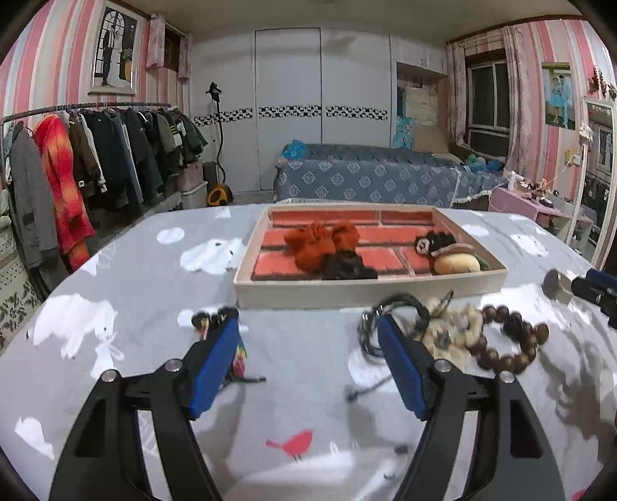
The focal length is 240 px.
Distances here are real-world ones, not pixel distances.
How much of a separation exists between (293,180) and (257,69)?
250.0 centimetres

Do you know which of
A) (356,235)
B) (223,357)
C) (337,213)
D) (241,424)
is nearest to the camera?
(223,357)

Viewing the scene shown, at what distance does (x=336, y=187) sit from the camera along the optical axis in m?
1.497

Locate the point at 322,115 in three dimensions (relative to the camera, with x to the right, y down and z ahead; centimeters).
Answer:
(20.2, -190.6, 302.9)

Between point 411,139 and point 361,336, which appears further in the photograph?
point 411,139

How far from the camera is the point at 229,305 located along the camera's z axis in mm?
246

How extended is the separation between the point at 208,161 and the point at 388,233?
3443mm

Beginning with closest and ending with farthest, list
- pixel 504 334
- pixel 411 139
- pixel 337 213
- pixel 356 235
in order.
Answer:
pixel 504 334 < pixel 356 235 < pixel 337 213 < pixel 411 139

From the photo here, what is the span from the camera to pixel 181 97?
8.652ft

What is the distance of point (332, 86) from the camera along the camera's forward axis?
2818 mm

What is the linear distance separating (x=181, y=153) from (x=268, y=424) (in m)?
2.417

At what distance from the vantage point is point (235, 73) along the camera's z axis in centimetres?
264.9

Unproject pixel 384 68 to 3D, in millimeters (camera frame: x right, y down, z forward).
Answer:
(1114, -2643, 2645)

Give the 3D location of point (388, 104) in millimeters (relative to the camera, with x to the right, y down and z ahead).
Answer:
(1176, -2129, 2926)

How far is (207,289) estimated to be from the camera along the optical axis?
0.267 meters

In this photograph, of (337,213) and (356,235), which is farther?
(337,213)

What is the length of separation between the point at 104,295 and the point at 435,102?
13.965 ft

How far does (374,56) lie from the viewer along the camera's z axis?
2.557 meters

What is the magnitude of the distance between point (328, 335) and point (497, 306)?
199 mm

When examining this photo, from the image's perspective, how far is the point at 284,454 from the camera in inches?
4.41

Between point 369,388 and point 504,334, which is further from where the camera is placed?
point 504,334

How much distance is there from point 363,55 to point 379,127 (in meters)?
1.164

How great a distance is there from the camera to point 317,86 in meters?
2.818
